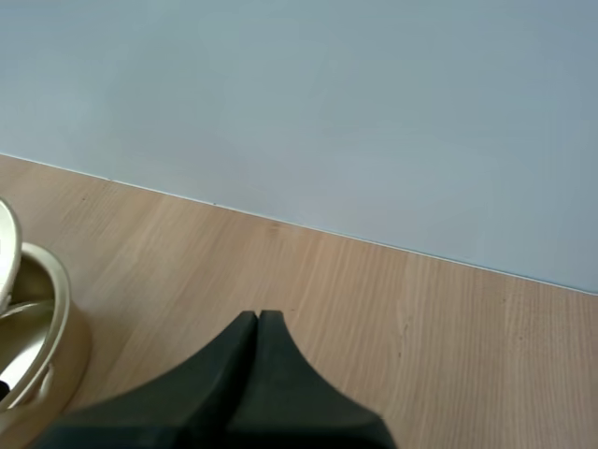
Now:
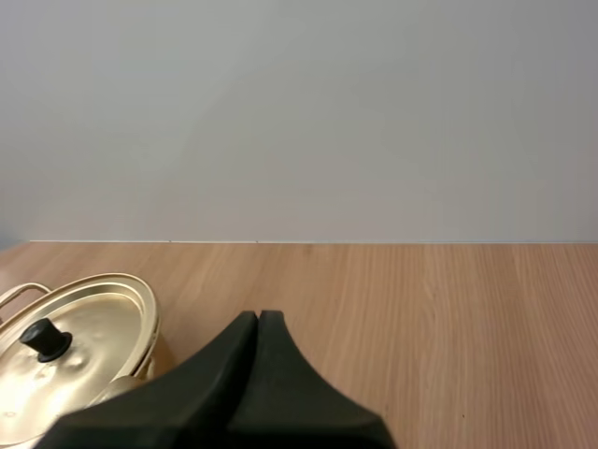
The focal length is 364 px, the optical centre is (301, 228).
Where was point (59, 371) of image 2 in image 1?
out of view
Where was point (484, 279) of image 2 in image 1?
[467, 317]
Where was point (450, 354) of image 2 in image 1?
[408, 411]
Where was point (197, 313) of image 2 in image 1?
[128, 290]
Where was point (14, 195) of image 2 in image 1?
out of view
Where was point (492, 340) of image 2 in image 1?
[459, 402]
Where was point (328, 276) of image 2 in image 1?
[289, 272]
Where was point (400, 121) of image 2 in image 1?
[420, 114]
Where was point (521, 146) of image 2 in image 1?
[566, 182]
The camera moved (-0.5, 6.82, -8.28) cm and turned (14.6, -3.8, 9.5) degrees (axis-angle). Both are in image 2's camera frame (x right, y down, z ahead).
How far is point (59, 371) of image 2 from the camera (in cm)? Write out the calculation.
Same point in image 1: out of view, so can't triangulate
Depth by eye: about 27.2 cm
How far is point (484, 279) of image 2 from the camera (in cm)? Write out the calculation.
Same point in image 1: (467, 317)
Lens distortion: small
Corrected for the turn = (467, 317) rotated by (-14.6, 3.8, -9.5) degrees = (537, 393)
Shift in y = 393 - 279 = 114 px
Pixels from centre = 393 - 228 = 165 px
Depth = (focal length * move down - pixels from centre * move ahead) / shift = (364 * 6.82 - 165 * (-8.28)) / 114 = (2482.48 - (-1366.2)) / 114 = 3848.68 / 114 = 33.8 cm
